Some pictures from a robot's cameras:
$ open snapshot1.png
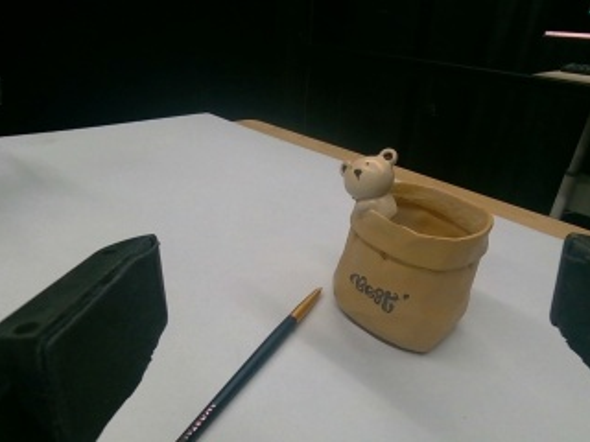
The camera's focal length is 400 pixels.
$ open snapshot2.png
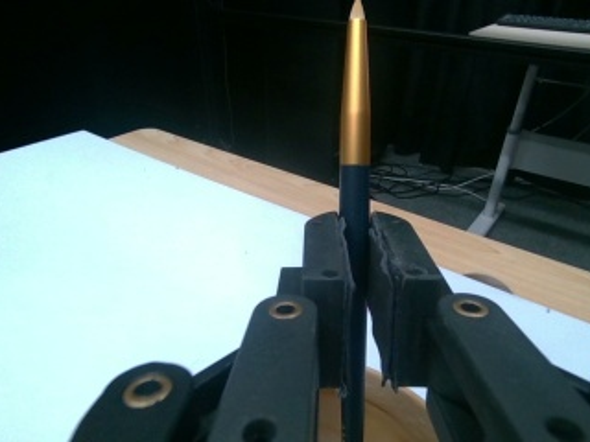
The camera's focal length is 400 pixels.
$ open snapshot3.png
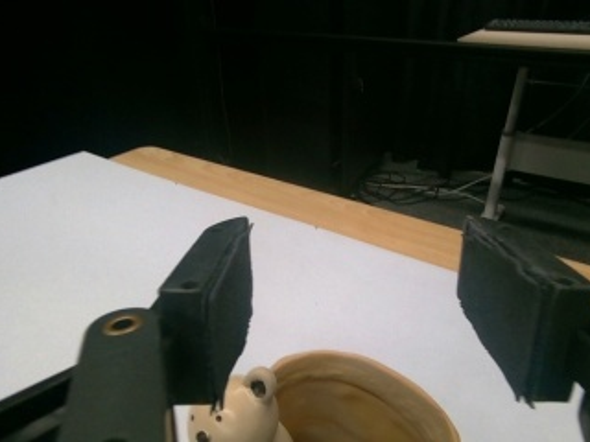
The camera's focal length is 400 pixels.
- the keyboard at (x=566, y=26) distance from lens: 111.0 centimetres
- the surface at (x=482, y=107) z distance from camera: 179.2 centimetres
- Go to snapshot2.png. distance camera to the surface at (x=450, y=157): 196.9 centimetres
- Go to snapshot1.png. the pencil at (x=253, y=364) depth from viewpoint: 21.2 centimetres
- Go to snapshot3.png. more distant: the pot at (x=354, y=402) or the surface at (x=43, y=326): the surface at (x=43, y=326)
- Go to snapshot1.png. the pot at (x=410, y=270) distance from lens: 20.5 centimetres
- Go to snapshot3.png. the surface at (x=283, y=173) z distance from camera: 167.3 centimetres
